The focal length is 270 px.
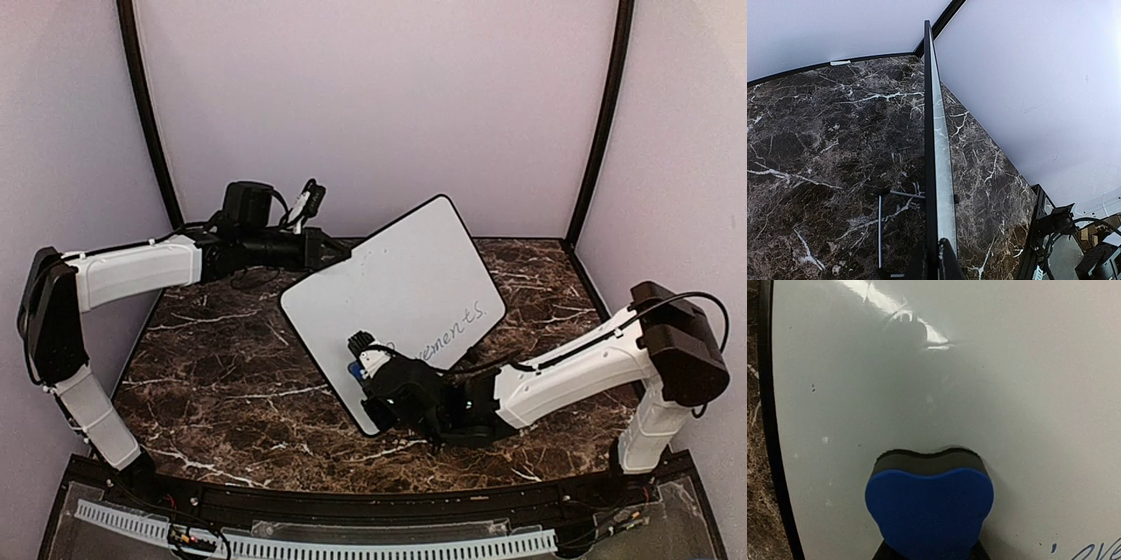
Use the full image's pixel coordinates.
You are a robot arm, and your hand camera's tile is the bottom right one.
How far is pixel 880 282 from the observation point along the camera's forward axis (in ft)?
0.271

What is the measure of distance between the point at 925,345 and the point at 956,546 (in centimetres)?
6.8

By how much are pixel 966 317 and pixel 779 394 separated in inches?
2.83

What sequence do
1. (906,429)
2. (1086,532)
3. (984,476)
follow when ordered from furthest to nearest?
1. (1086,532)
2. (906,429)
3. (984,476)

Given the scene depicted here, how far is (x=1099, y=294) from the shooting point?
0.093m

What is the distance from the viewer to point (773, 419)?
88mm

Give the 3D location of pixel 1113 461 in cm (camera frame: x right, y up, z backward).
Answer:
(8.8, -2.1, -11.3)

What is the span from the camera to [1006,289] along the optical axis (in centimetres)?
8.9

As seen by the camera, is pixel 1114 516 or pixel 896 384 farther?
pixel 1114 516

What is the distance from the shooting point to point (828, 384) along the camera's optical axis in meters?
0.089

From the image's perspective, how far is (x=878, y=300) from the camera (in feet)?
0.277

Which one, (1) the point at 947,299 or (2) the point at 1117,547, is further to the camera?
(2) the point at 1117,547

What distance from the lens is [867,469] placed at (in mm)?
100

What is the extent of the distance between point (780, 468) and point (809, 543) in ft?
0.122

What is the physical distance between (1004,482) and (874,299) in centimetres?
8.5

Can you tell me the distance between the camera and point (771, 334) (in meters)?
0.081

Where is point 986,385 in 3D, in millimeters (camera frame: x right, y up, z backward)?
(19, 12, -97)

